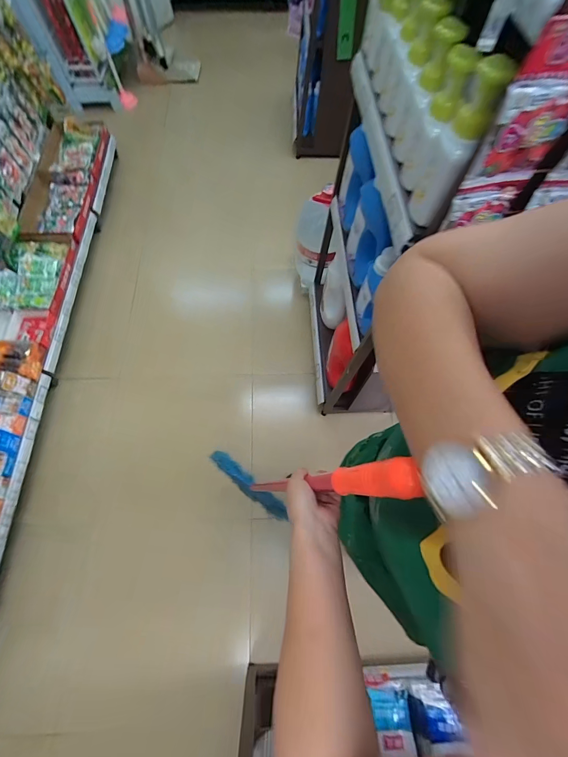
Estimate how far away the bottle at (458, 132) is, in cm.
47.1
